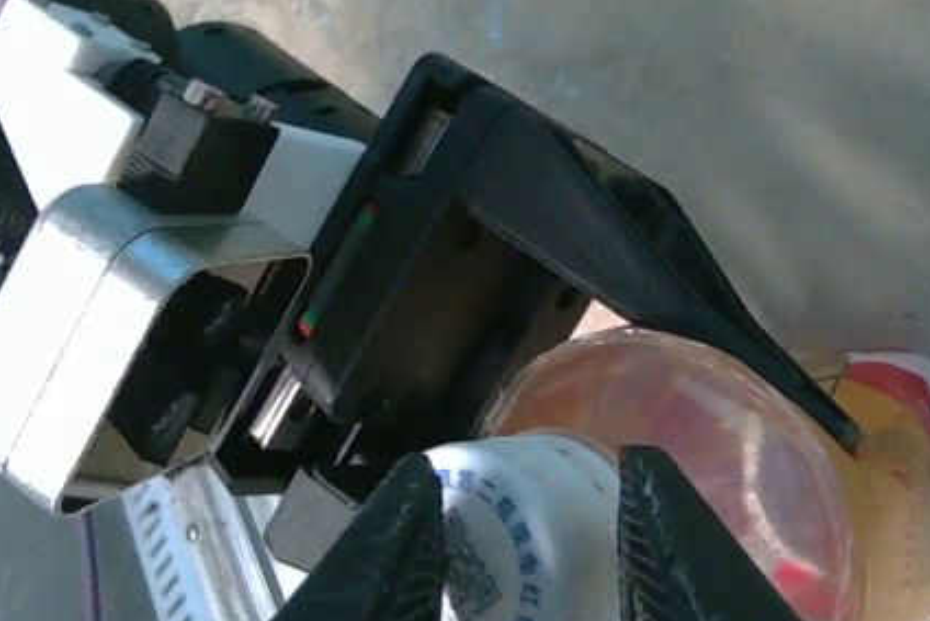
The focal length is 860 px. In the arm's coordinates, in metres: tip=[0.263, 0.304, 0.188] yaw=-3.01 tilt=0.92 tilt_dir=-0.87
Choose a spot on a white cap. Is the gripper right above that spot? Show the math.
White cap: pixel (531, 606)
Where the gripper would land: (533, 494)
Gap right in the picture ≈ 0.002 m
Gap up in the picture ≈ -0.010 m
Picture right, in the arm's axes = (cos(yaw), sin(yaw)) = (cos(-3.01), sin(-3.01)) = (-0.991, -0.131)
Picture up, in the arm's axes = (-sin(yaw), cos(yaw)) = (0.131, -0.991)
Move = gap right * picture right + gap up * picture up = 0.002 * (-0.991, -0.131) + (-0.010) * (0.131, -0.991) = (-0.003, 0.010) m
New position = tip + move = (0.263, 0.304) + (-0.003, 0.010) = (0.260, 0.314) m
Distance to move = sqrt((-0.003)^2 + 0.010^2) = 0.010 m
Lined up (within 0.02 m)? 0.010 < 0.02, so yes
